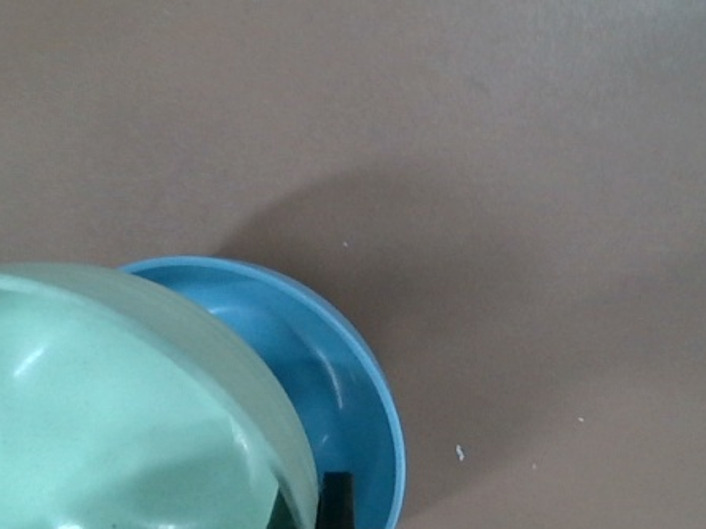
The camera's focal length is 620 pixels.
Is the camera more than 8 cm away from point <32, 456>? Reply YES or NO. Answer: YES
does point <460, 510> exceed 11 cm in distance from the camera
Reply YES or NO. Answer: YES
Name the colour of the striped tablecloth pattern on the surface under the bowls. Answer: The surface is plain brown, not striped.
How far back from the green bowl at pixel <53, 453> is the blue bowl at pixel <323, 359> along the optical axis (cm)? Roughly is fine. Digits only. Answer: 4
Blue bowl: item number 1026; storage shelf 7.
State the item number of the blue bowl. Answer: 1026
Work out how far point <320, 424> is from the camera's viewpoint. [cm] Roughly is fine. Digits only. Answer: 22
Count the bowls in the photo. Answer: There are two bowls.
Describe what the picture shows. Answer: A pale green bowl sits partly over a blue bowl on a plain brownish surface with a few tiny white specks.
